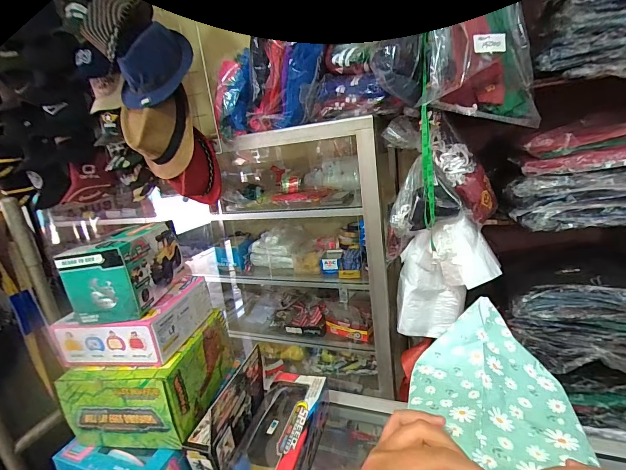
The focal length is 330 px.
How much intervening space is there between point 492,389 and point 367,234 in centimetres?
61.5

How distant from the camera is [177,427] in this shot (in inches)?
15.01

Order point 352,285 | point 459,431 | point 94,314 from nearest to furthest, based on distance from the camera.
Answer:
point 459,431, point 94,314, point 352,285

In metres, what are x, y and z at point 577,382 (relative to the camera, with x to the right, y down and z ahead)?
(0.720, 0.401, 0.899)

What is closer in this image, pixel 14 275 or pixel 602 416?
pixel 14 275

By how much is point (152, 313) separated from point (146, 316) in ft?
0.035

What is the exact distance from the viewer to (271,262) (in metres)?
1.142

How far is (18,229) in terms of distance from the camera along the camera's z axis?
494 mm

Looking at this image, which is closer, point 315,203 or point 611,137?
point 611,137

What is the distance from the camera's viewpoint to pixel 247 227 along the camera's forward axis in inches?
59.32

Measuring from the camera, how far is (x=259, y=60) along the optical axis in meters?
0.814

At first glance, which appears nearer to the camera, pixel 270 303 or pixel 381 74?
pixel 381 74

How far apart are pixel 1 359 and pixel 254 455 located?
468 mm

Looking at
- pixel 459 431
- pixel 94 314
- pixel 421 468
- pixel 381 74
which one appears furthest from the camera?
pixel 381 74

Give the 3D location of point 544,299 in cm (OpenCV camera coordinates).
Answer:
(58.2, 16.2, 82.8)

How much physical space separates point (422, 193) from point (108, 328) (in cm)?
67.4

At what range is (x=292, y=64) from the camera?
2.666ft

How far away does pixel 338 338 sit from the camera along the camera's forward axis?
1202mm

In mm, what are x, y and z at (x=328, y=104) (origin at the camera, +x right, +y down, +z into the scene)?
(42, -354, 896)

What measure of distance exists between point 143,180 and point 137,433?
82.7 centimetres

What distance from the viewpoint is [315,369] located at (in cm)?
129.2

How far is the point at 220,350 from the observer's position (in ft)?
1.634

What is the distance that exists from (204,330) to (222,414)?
11.3 centimetres
